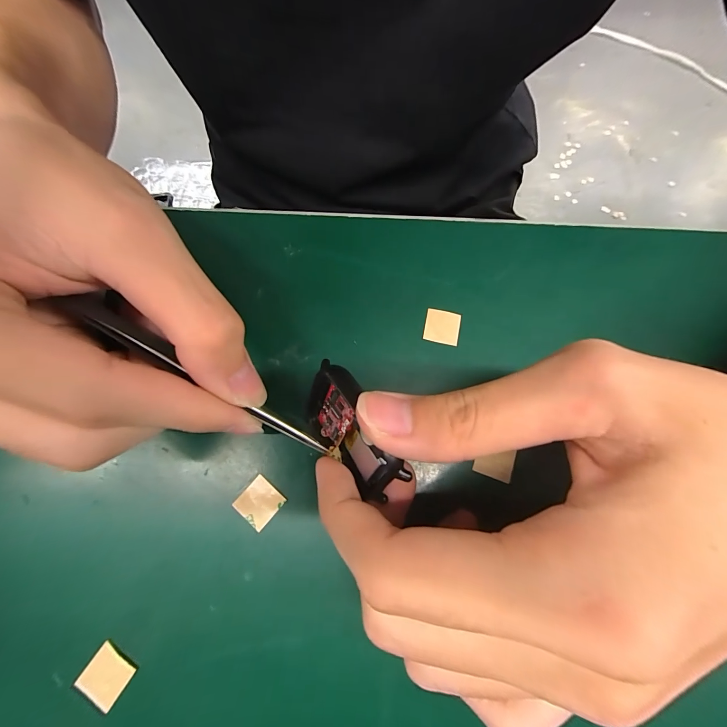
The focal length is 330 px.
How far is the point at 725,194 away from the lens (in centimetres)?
105.5

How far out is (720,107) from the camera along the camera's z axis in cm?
120.2

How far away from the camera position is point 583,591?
60mm

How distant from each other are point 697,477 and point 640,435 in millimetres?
12

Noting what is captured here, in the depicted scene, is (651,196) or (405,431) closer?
(405,431)

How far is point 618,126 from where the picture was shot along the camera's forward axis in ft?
3.642

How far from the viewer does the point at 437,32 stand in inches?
8.24

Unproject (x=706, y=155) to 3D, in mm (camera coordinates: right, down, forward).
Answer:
(1169, -708, 1110)

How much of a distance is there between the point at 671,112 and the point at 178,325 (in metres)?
1.827

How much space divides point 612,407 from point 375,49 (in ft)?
0.905

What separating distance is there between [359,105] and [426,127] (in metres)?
0.055

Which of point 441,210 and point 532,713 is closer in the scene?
point 532,713

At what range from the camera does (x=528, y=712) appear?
9.3cm

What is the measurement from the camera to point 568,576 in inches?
2.44

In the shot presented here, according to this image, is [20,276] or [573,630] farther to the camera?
[20,276]

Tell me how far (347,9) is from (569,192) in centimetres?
111.1

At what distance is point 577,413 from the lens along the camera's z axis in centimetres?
8.1

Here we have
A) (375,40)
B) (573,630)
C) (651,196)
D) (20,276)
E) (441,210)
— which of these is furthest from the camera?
(651,196)

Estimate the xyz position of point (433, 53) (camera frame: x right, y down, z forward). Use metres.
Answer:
(0.047, -0.207, 0.219)

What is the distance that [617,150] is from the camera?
1103 millimetres

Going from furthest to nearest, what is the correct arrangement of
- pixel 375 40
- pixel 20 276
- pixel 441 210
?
pixel 441 210 → pixel 375 40 → pixel 20 276

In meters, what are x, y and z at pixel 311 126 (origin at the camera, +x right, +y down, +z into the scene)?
(-0.044, -0.197, 0.272)
